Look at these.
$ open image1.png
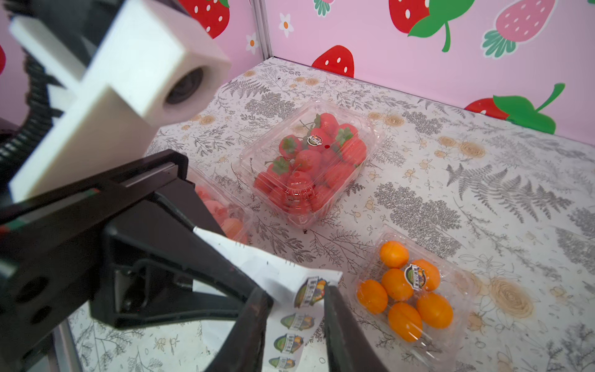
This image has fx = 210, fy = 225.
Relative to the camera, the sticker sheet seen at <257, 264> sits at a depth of 97 mm.
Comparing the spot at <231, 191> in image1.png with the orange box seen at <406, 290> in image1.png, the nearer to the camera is the orange box seen at <406, 290> in image1.png.
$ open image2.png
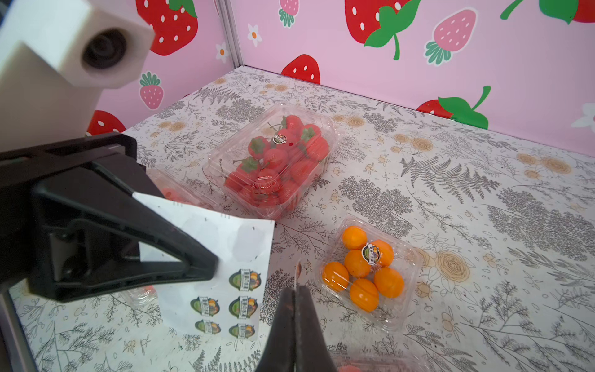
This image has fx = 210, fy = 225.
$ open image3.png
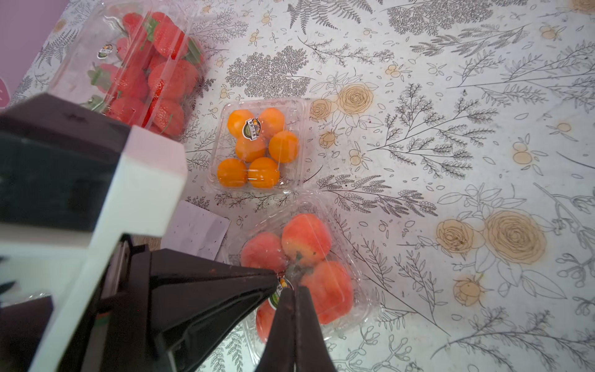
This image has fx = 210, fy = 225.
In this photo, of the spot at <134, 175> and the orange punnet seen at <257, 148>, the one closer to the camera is the spot at <134, 175>.
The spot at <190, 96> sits 296 mm from the camera.
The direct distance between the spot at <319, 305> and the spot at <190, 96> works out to 295 mm.
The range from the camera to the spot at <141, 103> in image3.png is 258 mm.
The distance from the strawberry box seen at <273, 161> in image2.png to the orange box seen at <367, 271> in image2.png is 200 mm.
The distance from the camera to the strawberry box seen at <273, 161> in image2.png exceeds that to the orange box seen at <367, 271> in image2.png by 87 mm.
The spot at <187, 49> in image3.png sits 274 mm from the camera.
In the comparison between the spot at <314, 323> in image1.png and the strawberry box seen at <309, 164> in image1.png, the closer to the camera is the spot at <314, 323> in image1.png.
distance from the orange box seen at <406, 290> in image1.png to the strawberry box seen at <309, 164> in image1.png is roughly 187 mm
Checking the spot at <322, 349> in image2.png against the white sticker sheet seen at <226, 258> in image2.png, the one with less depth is the spot at <322, 349> in image2.png.
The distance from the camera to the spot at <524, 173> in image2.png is 373 mm.
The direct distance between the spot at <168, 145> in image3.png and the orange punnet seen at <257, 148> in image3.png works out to 136 mm.
